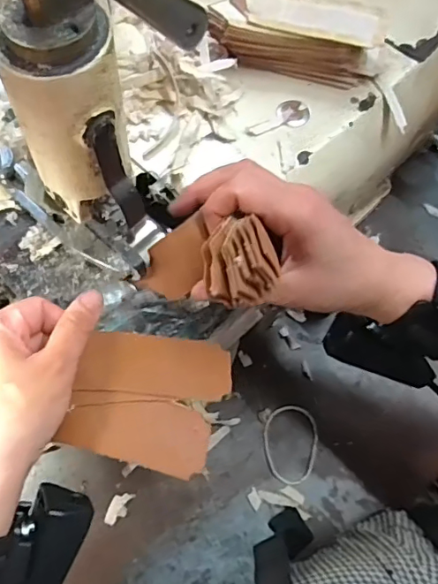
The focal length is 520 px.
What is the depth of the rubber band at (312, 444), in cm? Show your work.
Edges: (290, 404), (290, 486)
Physical size ≈ 6.8 cm
Apparent size = 486 - 404 = 82 px
Distance = focal length * physical size / apparent size = 520 * 6.8 / 82 = 43.1 cm
